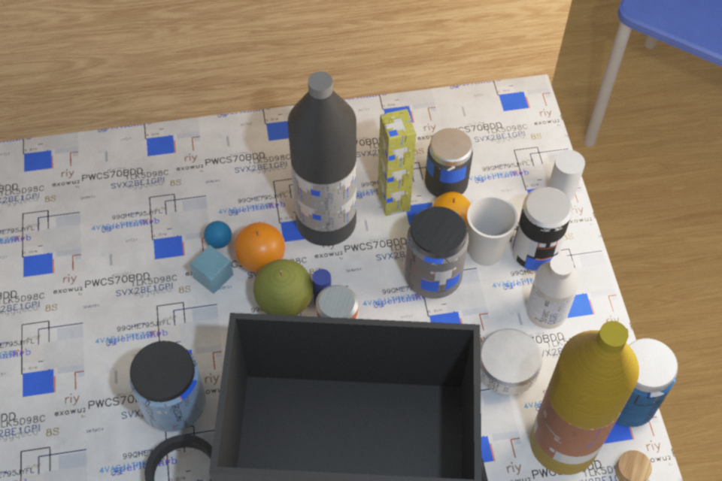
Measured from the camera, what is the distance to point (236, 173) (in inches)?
62.22

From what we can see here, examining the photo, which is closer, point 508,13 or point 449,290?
point 449,290

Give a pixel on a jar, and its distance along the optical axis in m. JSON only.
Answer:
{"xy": [650, 382], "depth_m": 1.270}

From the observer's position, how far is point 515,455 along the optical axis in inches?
53.14

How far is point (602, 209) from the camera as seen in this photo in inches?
99.56

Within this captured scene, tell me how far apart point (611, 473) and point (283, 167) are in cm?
64.5

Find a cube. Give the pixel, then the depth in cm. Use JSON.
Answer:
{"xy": [211, 269], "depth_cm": 144.6}

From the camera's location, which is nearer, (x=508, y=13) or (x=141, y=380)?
(x=141, y=380)

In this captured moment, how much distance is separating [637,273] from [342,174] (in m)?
1.260

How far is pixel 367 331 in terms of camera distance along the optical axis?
1.272m

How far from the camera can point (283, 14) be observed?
1477 mm

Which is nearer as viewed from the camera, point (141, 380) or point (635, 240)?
point (141, 380)

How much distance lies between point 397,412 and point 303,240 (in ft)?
0.976

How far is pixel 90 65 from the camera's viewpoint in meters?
1.500

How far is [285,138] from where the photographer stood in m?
1.615

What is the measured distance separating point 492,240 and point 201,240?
0.418 metres

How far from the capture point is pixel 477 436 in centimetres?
118.4

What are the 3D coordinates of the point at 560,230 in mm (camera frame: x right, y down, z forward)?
(266, -14, 1404)

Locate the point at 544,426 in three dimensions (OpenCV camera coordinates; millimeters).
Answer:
(221, 225, 1272)
